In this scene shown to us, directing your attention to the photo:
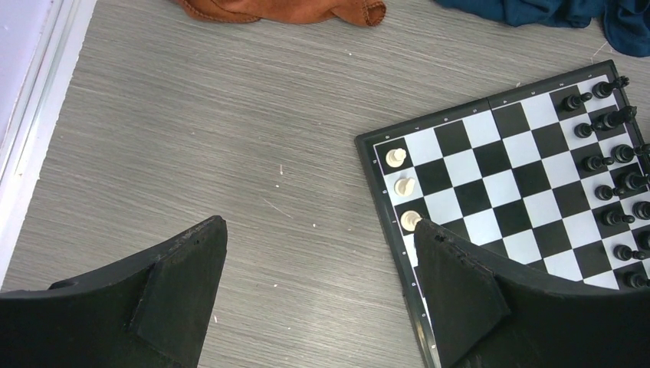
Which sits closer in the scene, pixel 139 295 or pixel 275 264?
pixel 139 295

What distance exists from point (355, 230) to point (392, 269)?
0.183 ft

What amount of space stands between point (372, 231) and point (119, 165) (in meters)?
0.273

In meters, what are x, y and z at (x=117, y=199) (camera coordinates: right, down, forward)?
(-0.216, 0.014, 0.342)

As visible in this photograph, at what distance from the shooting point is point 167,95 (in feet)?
1.149

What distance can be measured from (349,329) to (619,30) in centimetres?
42.8

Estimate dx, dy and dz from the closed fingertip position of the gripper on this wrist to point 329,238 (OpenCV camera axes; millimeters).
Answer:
(8, 37, 193)

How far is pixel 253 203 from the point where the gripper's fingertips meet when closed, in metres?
0.207

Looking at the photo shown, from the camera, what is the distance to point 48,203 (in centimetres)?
34.1

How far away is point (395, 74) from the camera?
0.355 m

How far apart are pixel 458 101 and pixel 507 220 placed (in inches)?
5.24

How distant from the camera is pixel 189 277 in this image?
109mm

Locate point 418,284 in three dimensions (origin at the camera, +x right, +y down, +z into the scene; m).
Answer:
(0.092, 0.096, 0.325)

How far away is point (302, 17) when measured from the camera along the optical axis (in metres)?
0.349

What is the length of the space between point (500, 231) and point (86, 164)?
0.432 metres

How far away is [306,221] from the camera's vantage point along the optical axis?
1.126 feet

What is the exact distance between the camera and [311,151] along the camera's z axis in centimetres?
34.8

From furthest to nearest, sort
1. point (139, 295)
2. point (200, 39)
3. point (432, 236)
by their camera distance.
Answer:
point (200, 39) > point (432, 236) > point (139, 295)

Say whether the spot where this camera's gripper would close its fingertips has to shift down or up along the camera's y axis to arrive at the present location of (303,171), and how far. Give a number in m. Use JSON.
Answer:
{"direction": "up", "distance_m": 0.033}

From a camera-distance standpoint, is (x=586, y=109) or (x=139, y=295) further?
(x=586, y=109)

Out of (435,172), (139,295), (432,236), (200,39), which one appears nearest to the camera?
(139,295)

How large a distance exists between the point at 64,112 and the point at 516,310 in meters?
0.435

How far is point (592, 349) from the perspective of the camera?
5.4cm

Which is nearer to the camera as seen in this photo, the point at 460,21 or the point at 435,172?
the point at 435,172

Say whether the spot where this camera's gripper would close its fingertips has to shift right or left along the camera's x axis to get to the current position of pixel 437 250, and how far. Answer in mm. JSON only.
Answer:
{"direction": "right", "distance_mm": 42}

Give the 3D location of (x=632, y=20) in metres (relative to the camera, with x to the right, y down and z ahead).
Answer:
(0.319, -0.171, 0.341)

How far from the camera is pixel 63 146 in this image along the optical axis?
34.6 centimetres
